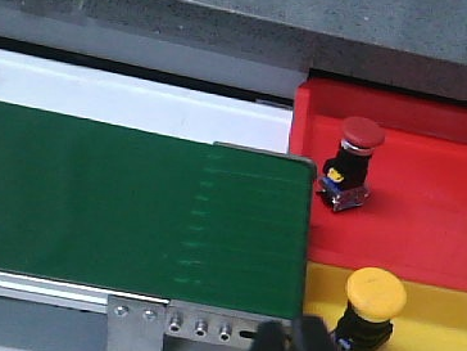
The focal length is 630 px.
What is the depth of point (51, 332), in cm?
40.5
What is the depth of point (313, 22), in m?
0.593
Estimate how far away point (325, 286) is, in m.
0.459
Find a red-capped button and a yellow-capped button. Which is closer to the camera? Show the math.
Red-capped button: pixel (362, 133), depth: about 50.2 cm
Yellow-capped button: pixel (376, 293), depth: about 38.1 cm
Depths: 38.1 < 50.2
Closer to the camera: yellow-capped button
